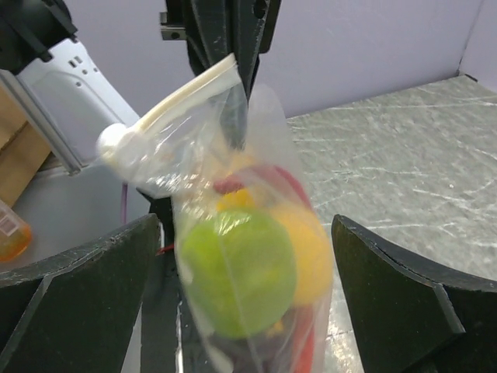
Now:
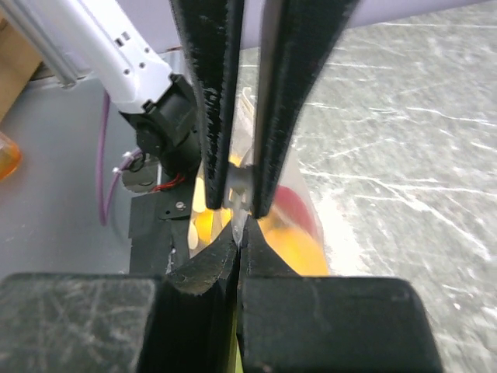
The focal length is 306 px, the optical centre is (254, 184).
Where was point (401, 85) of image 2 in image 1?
[353, 151]
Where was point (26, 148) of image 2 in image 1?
[36, 229]
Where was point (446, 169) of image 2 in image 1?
[398, 211]
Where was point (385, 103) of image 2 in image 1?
[343, 166]
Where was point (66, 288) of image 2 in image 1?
on the gripper
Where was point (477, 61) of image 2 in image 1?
[405, 130]
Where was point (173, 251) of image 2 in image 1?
[180, 303]
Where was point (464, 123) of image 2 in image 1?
[404, 175]
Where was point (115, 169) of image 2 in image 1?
hidden
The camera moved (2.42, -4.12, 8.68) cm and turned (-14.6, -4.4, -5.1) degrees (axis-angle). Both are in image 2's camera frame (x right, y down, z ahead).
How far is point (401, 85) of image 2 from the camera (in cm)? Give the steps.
Same point in image 1: (353, 151)
Lens distortion: small
With the camera's turn undone = (353, 151) rotated by (14.6, 4.4, 5.1) degrees = (393, 77)
Disparity in x = 393 - 401 = -8 px, too small to triangulate
Depth by eye ≈ 49.9 cm
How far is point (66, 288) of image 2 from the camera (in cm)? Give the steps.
Same point in image 1: it moves with the camera, so can't triangulate
Depth by eye ≈ 3.3 cm
